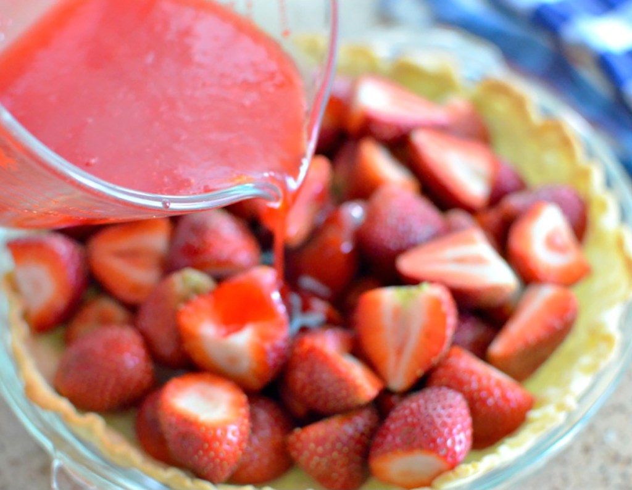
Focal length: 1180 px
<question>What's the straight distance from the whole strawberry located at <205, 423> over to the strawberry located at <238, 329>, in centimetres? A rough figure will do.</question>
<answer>Looks like 4 centimetres.</answer>
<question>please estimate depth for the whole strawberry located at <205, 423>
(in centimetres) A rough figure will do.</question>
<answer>About 34 centimetres from the camera.</answer>
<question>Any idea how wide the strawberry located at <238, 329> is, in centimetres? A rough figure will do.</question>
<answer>Just about 3 centimetres.</answer>
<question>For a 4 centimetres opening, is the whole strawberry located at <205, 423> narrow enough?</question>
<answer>Yes.</answer>
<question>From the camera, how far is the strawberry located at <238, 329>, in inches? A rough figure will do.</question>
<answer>I'd say 14 inches.</answer>
